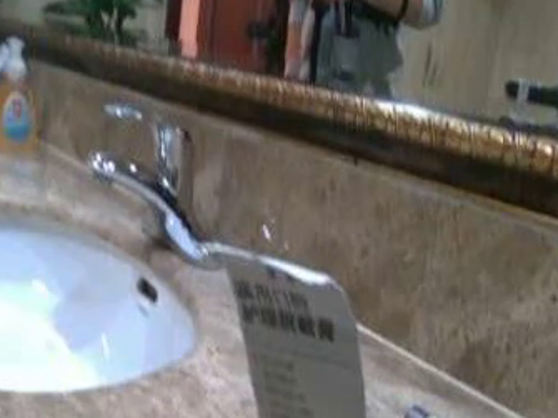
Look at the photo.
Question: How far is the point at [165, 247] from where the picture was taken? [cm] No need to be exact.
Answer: 66 centimetres

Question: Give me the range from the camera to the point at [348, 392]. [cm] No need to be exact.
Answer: 20 centimetres

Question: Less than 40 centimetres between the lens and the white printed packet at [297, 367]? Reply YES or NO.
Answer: YES

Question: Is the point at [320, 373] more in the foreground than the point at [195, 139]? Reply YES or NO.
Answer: YES

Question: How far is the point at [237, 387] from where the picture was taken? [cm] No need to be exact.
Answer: 41 centimetres

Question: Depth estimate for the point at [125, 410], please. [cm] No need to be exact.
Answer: 36 centimetres

